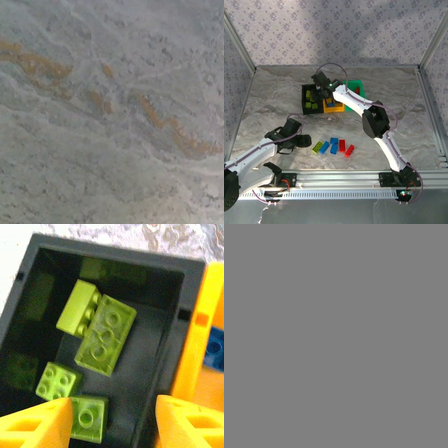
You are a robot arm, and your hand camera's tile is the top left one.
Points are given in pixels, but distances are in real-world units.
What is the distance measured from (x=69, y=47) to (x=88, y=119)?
0.072 feet

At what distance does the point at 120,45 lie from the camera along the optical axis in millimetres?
115

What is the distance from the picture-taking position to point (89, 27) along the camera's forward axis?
113 mm

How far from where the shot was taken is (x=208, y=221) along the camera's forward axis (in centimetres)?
12.2

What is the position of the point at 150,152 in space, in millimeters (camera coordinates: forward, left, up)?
(118, -12, -13)

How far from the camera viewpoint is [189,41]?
119mm

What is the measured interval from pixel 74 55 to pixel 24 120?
2.4 centimetres

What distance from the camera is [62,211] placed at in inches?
4.45

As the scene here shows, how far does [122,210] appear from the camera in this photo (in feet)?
0.38

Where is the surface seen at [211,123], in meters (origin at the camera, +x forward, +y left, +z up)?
(0.121, -0.033, -0.004)

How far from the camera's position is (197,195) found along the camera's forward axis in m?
0.12

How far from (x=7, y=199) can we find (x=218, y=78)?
76 mm

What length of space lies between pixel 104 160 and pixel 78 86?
23 millimetres

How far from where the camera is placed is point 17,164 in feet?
0.36

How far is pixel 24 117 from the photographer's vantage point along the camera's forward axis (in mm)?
111

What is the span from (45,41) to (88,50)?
0.041ft

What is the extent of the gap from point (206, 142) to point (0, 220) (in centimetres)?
6.9

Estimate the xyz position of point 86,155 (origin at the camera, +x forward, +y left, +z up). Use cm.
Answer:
(11.4, 0.8, -1.3)
